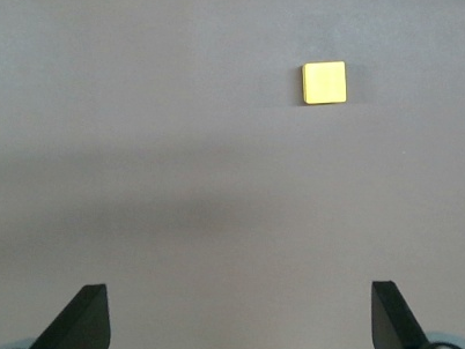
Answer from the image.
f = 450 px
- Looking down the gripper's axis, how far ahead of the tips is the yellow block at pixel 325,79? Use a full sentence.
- The remaining forward travel before the fingers are even with the yellow block at pixel 325,79 is 15.8 in.
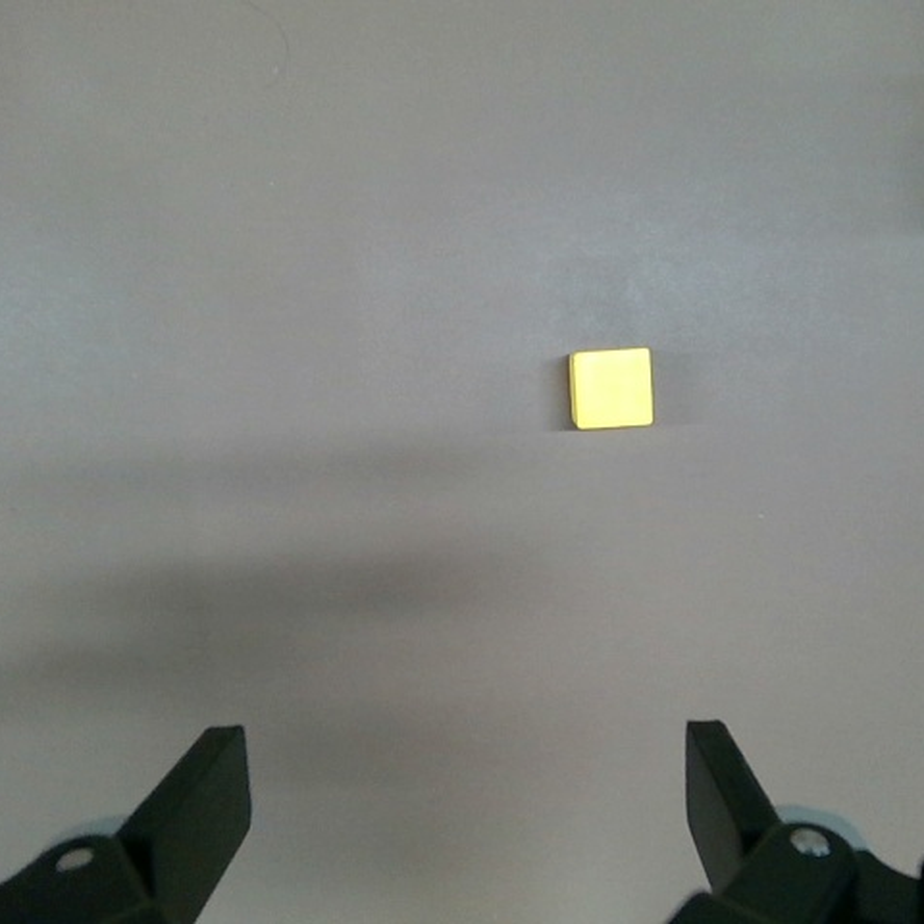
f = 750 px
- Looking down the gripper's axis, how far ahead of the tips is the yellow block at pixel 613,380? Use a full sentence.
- The remaining forward travel before the fingers are even with the yellow block at pixel 613,380 is 12.9 in.
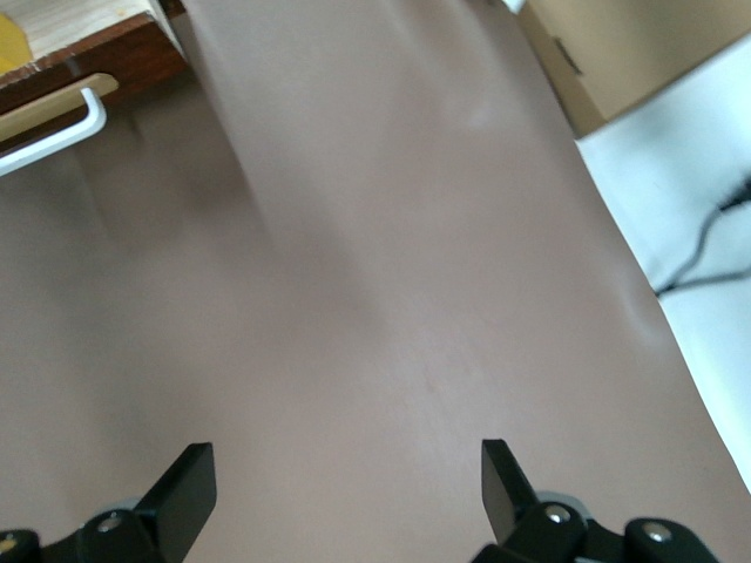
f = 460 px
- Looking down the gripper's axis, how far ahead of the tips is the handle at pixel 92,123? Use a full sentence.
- The remaining forward travel before the fingers are even with the handle at pixel 92,123 is 9.5 in.
